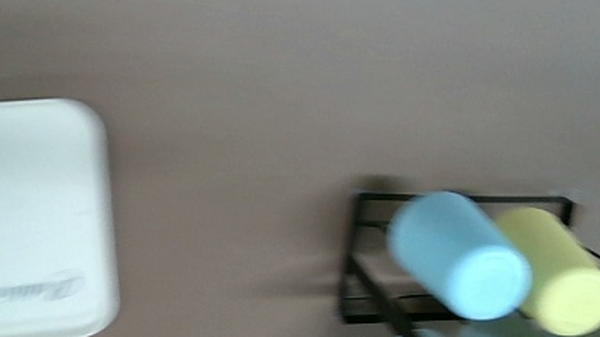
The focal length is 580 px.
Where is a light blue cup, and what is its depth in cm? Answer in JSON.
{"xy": [441, 236], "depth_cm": 43.0}
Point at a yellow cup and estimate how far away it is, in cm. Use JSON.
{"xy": [570, 300], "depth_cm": 41.4}
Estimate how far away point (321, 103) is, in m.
0.512
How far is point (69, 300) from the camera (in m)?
0.521
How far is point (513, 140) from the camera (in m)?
0.555
